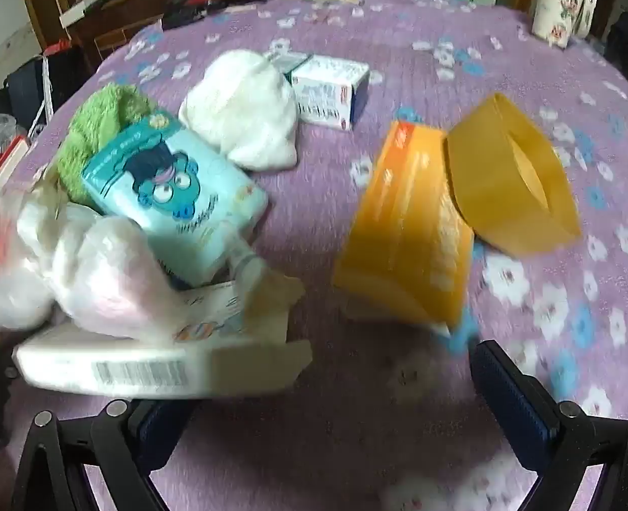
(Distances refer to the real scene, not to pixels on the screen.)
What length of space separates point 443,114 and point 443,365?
0.171 m

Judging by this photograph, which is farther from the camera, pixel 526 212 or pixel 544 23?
pixel 544 23

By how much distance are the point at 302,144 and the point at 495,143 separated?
0.113 m

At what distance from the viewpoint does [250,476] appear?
3.66 inches

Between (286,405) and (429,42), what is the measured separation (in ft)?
1.175

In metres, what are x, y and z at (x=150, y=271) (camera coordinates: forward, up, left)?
(0.074, -0.004, 0.043)

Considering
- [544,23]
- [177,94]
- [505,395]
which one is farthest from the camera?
[544,23]

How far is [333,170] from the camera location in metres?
0.164

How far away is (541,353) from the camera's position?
10.3 centimetres

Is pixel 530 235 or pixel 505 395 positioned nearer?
pixel 505 395

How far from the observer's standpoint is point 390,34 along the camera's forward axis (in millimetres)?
275

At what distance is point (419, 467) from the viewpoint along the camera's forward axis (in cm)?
8.9

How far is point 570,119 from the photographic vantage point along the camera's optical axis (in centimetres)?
18.7

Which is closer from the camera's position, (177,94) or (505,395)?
(505,395)

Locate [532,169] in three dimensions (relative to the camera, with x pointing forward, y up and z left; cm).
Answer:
(12.8, 4.5, -11.3)

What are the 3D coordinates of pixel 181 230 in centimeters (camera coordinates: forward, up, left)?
(11.4, 1.0, 5.2)

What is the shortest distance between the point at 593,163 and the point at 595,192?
1.50 inches

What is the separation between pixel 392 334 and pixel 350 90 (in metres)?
0.133

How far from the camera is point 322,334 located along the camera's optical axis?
12.0cm

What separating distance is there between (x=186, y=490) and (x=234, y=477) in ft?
0.076

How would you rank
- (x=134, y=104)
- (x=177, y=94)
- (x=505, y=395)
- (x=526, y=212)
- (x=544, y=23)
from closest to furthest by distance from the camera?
(x=505, y=395), (x=526, y=212), (x=134, y=104), (x=177, y=94), (x=544, y=23)

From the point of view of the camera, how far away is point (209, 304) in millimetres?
98

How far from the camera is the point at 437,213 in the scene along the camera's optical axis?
4.51 inches
